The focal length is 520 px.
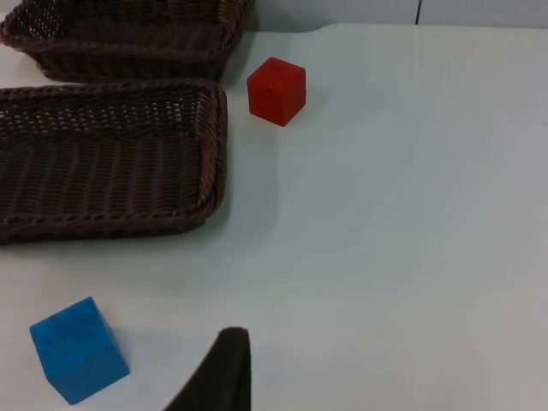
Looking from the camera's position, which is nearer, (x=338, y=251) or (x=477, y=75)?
(x=338, y=251)

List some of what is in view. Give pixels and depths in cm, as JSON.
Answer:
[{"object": "blue cube", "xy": [79, 349], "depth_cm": 37.4}]

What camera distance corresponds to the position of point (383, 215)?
1.644 feet

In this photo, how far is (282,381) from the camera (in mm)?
400

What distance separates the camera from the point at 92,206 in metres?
0.511

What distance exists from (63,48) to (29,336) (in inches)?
13.18

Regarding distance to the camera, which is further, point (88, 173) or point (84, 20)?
point (84, 20)

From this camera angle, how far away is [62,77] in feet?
2.150

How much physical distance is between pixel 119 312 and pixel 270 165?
0.215 m

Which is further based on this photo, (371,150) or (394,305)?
(371,150)

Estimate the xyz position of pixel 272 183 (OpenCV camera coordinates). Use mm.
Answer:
(0, -38, 537)

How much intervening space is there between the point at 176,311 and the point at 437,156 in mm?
310

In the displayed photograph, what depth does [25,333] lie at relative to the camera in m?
0.439

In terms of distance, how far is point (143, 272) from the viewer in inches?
18.60

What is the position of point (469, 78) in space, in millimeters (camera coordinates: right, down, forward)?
(237, -171, 633)

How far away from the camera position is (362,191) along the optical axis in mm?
523

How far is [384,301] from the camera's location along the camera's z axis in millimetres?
440

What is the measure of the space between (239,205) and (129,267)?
0.121 metres
